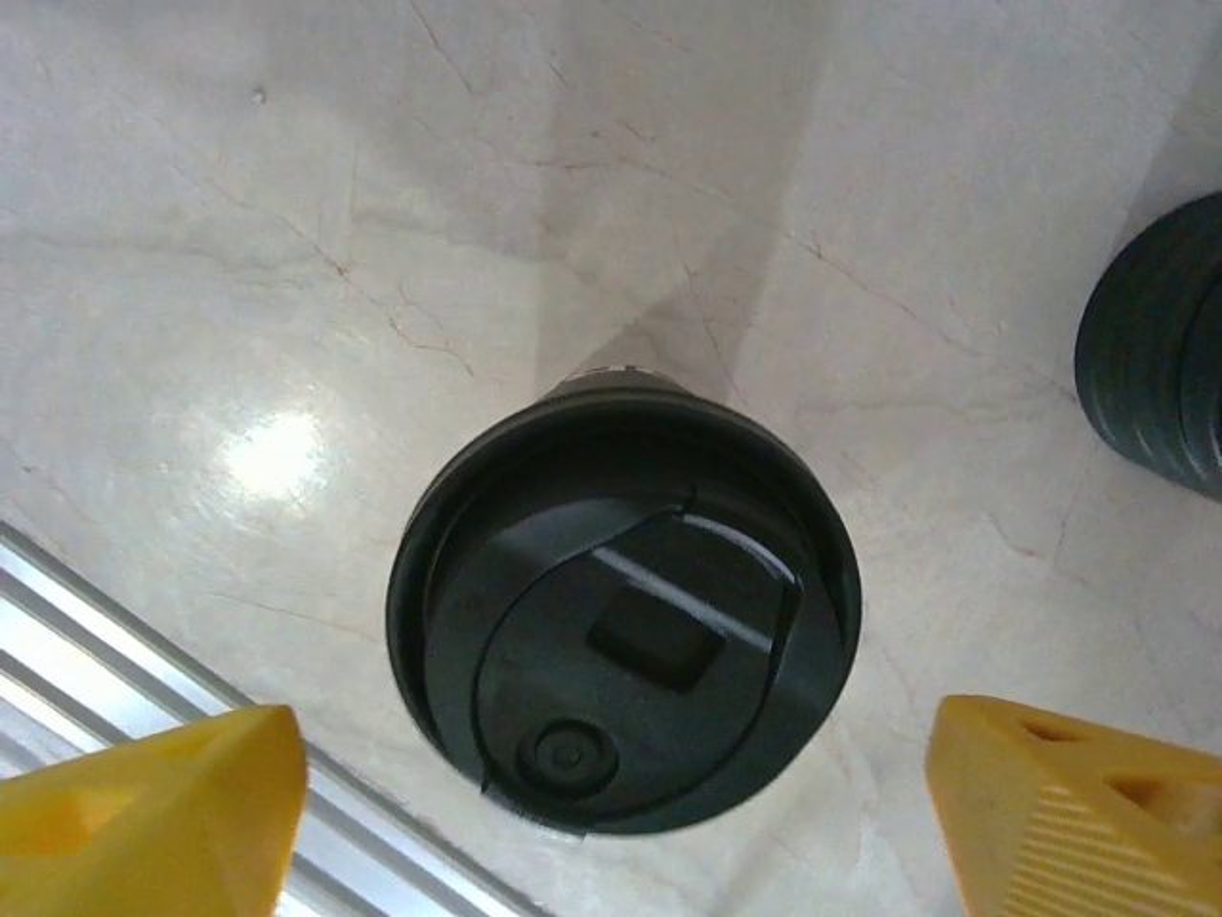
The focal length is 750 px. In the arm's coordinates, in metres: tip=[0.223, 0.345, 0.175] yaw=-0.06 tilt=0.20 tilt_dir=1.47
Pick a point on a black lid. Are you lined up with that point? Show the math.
Black lid: pixel (625, 602)
Going straight down, the gripper lands at: (611, 623)
Error right in the picture ≈ 0.002 m
Error up in the picture ≈ 0.004 m
Picture right, in the arm's axes = (cos(yaw), sin(yaw)) = (cos(-0.06), sin(-0.06)) = (0.998, -0.060)
Picture up, in the arm's axes = (-sin(yaw), cos(yaw)) = (0.060, 0.998)
Move = error right × picture right + error up × picture up = 0.002 × (0.998, -0.060) + 0.004 × (0.060, 0.998) = (0.002, 0.004) m
New position = tip + move = (0.223, 0.345) + (0.002, 0.004) = (0.225, 0.349) m
Distance to move = √(0.002² + 0.004²) = 0.004 m
Lined up (within 0.02 m)? 0.004 < 0.02, so yes
